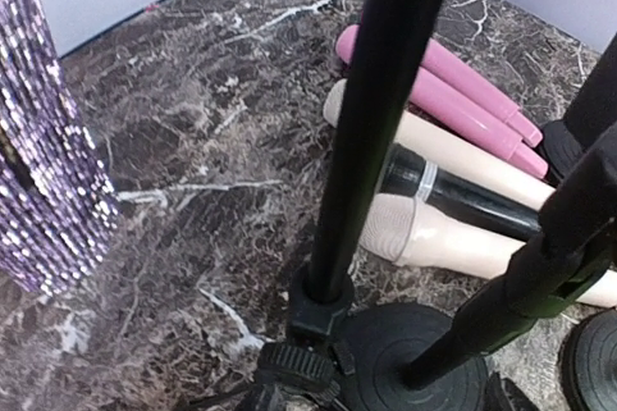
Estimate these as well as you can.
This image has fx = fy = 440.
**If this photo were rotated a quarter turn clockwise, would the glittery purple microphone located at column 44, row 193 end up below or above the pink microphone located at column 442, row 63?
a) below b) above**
b) above

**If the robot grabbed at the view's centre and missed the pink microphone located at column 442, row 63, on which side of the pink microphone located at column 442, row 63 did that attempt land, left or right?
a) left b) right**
a) left

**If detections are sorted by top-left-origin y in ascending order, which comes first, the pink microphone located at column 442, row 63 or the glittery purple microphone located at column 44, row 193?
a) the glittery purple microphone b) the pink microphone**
b) the pink microphone

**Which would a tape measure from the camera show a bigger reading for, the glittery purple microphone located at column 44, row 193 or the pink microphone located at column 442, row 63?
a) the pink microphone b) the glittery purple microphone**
a) the pink microphone

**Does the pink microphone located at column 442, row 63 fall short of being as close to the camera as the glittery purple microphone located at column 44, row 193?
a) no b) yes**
b) yes

